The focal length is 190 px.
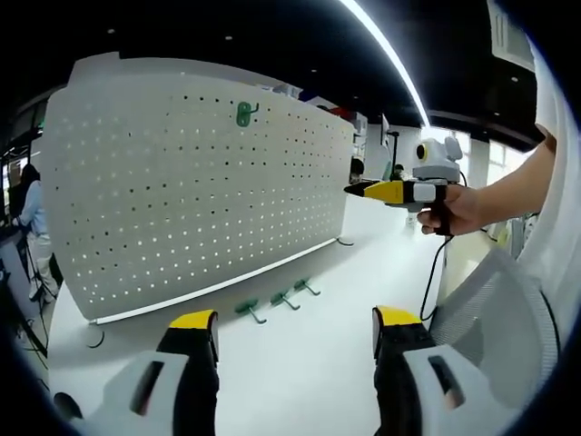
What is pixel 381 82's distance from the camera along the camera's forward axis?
8.864 ft

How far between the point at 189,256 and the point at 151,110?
0.236 m

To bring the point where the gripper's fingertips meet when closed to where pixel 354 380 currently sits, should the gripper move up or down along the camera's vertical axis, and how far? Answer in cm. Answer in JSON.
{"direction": "down", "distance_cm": 15.3}

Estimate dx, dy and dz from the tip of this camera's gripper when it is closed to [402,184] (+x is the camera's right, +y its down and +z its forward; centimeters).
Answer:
(12.8, -9.4, 6.9)

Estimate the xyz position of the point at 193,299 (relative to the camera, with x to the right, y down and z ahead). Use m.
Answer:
(-0.183, 0.141, 0.298)

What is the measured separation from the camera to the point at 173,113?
0.197m

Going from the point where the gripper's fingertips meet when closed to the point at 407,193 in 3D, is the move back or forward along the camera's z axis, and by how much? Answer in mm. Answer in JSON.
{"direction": "forward", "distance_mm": 71}

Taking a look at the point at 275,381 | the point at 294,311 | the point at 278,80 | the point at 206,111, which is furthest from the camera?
the point at 278,80

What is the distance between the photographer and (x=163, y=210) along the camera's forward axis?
0.233 m

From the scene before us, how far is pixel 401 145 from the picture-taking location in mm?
4638

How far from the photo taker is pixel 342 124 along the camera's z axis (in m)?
0.475

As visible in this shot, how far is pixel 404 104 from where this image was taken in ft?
11.323

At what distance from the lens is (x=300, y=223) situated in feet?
1.514

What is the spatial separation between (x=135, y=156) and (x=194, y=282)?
23.2cm

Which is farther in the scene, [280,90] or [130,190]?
[280,90]

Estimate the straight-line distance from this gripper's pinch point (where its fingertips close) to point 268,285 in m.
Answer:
0.263

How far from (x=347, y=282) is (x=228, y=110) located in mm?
406

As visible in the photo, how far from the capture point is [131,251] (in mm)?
204

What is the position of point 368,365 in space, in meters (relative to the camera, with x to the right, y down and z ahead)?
(0.103, 0.198, 0.196)

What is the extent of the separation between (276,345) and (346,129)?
544 mm

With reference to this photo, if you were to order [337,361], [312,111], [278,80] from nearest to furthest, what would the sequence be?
[337,361], [312,111], [278,80]

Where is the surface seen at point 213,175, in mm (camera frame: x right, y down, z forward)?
(-125, -73, 277)

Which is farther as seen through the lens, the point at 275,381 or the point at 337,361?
the point at 337,361

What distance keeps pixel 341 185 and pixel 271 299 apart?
38.1 centimetres

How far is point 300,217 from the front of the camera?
457mm

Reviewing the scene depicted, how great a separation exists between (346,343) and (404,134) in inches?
236.55

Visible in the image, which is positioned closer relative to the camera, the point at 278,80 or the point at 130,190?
the point at 130,190
